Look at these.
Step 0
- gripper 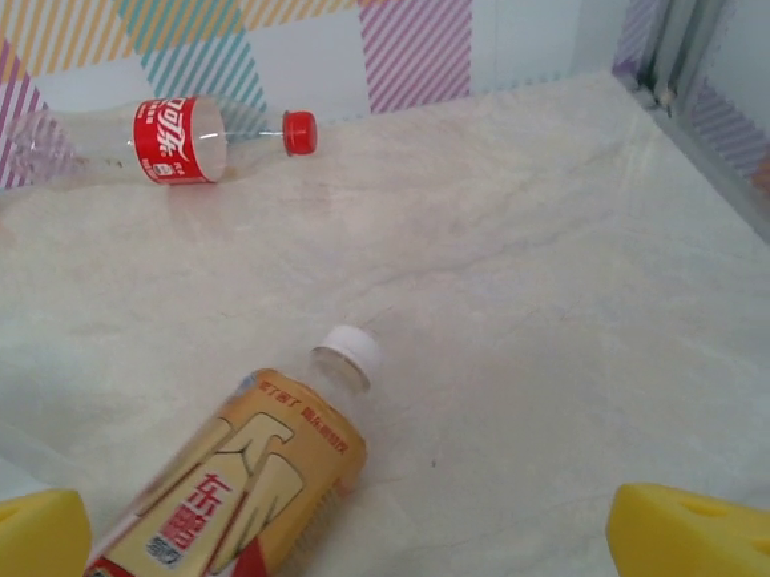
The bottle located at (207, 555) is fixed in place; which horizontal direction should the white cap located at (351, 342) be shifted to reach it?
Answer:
Left.
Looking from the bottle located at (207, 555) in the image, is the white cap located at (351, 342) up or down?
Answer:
Up.
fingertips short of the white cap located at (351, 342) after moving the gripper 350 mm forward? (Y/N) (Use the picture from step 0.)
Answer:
N.
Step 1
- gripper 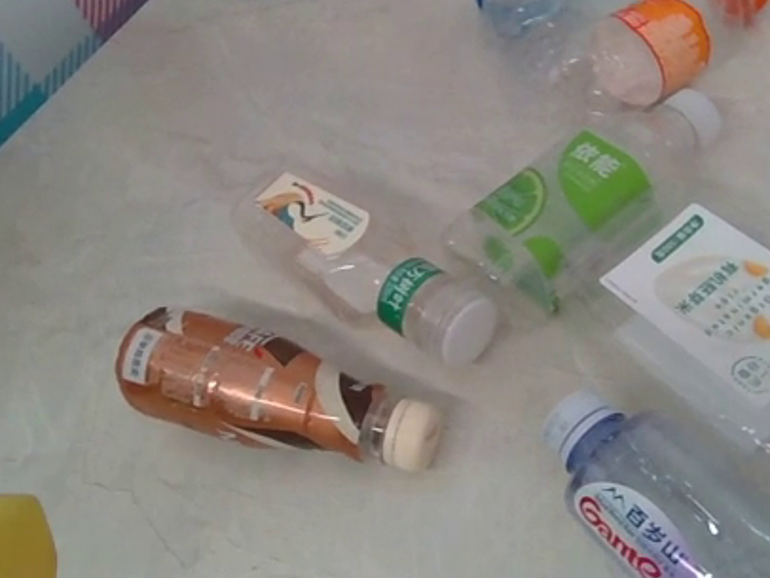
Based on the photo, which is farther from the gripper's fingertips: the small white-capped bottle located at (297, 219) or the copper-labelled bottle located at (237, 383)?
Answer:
The small white-capped bottle.
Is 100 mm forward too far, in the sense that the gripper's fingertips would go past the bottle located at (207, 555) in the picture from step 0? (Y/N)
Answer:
Y.
